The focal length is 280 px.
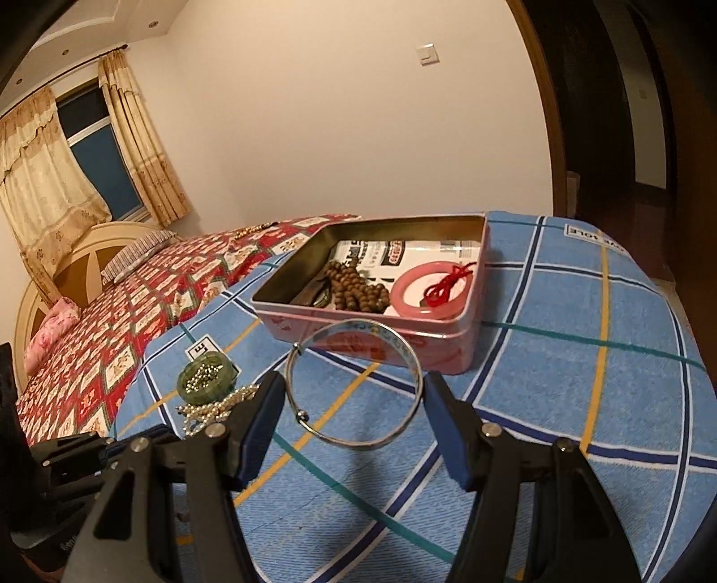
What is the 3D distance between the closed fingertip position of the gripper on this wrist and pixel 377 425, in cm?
5.3

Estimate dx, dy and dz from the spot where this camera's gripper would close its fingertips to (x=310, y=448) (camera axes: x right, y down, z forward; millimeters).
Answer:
(-27, 57, 33)

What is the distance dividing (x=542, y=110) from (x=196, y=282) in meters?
1.332

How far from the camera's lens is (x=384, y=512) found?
11.4 cm

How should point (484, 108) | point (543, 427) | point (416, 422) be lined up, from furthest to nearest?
point (484, 108)
point (416, 422)
point (543, 427)

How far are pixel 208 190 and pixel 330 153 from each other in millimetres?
1300

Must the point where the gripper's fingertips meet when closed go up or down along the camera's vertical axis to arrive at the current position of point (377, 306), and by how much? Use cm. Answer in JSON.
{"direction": "up", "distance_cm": 3.6}

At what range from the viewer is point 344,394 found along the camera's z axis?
0.629 ft

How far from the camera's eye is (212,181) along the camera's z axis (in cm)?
202.2

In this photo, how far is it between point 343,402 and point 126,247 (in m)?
2.022

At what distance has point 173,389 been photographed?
9.65 inches

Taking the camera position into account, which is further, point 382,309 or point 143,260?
point 143,260

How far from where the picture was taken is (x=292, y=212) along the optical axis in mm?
1908

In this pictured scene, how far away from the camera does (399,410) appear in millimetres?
166

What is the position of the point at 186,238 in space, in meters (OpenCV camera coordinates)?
(-1.422, -0.590, 2.029)

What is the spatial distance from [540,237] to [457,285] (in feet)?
0.432

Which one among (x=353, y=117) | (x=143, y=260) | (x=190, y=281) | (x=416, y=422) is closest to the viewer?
(x=416, y=422)

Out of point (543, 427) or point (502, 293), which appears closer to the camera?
point (543, 427)

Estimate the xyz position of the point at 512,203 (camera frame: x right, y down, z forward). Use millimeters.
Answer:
(756, -480, 1054)

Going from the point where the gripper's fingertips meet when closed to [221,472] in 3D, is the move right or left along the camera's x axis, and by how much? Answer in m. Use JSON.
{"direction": "left", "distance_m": 0.036}

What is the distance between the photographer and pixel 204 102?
1537 mm

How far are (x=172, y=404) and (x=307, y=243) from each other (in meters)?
0.238

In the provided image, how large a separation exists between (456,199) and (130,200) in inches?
92.25

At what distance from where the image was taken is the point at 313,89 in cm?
115.3

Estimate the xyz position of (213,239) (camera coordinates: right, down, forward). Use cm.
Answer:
(-51.0, -24.9, 91.6)

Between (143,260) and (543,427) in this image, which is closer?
(543,427)

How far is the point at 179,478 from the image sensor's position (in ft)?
0.189
